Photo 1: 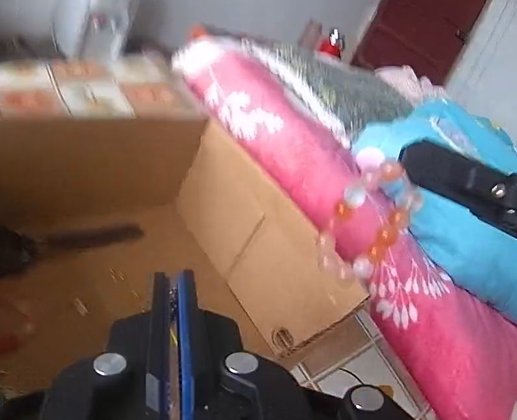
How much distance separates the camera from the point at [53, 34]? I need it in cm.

about 159cm

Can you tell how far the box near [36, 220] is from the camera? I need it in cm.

about 31cm

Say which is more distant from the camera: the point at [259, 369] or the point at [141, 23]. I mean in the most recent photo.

the point at [141, 23]

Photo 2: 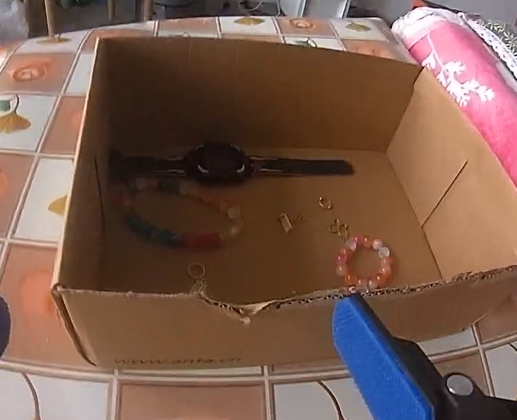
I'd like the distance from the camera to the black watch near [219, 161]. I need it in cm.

about 34cm

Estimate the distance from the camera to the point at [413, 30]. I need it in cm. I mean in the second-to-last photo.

about 259cm

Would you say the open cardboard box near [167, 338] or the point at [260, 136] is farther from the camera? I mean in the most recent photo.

the point at [260, 136]

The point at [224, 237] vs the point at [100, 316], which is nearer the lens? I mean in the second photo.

the point at [100, 316]

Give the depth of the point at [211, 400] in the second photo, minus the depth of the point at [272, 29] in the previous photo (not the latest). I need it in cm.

-219cm

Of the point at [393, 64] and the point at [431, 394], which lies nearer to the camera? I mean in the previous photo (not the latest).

the point at [431, 394]

